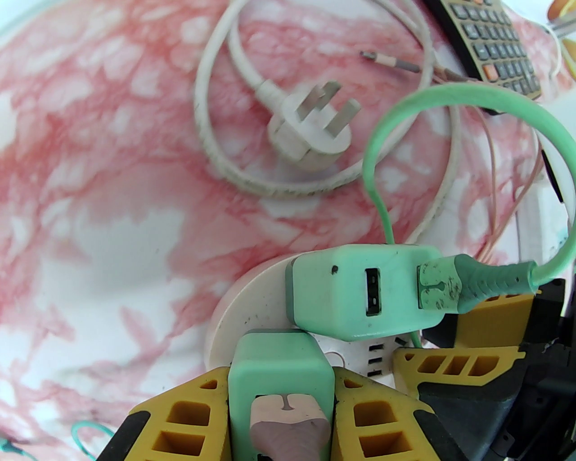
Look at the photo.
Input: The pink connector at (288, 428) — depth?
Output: 0.051 m
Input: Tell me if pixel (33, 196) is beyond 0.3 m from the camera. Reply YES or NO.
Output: NO
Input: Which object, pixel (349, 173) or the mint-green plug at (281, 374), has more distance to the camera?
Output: pixel (349, 173)
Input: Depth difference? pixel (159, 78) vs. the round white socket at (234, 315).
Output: 0.025 m
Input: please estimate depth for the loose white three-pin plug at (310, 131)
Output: 0.123 m
